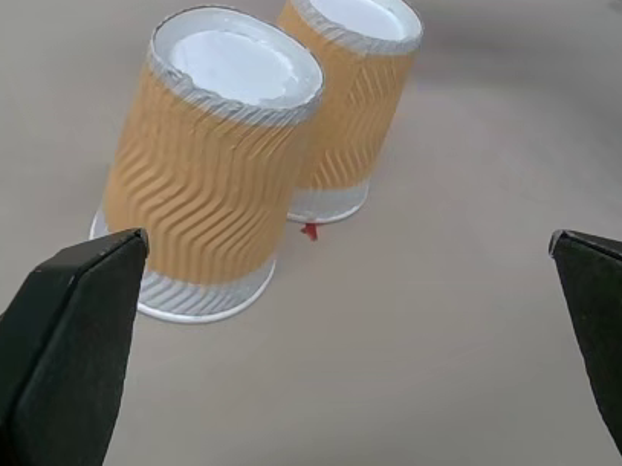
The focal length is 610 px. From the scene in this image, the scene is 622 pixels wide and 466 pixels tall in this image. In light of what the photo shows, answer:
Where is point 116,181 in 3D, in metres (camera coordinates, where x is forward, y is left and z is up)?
(0.190, 0.062, 0.017)

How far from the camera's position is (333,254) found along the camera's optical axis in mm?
259

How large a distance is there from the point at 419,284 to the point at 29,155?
17.1cm

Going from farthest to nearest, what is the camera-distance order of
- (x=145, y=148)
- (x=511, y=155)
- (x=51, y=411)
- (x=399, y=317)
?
1. (x=511, y=155)
2. (x=399, y=317)
3. (x=145, y=148)
4. (x=51, y=411)

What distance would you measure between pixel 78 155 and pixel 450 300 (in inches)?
6.67

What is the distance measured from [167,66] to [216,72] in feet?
0.046

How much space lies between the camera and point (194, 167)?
6.81 inches

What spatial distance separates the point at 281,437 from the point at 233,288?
52 millimetres

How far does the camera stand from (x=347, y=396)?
212 millimetres

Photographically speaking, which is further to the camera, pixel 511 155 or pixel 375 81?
pixel 511 155

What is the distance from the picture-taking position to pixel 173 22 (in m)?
0.173

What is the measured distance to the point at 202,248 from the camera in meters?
0.191

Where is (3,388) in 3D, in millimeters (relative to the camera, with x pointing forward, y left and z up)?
(60, 31, -16)

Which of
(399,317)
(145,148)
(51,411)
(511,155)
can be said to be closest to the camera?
(51,411)

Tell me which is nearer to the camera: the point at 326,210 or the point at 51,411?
the point at 51,411

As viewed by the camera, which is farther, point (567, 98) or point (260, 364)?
point (567, 98)

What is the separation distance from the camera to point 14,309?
70 mm

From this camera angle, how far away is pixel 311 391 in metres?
0.209

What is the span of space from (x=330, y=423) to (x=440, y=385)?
1.98 inches

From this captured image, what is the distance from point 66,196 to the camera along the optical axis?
23.2 centimetres

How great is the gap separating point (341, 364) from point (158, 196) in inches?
3.60

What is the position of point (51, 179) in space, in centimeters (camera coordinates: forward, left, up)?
(23.5, 10.3, 2.1)

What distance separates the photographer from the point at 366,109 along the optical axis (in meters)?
0.234
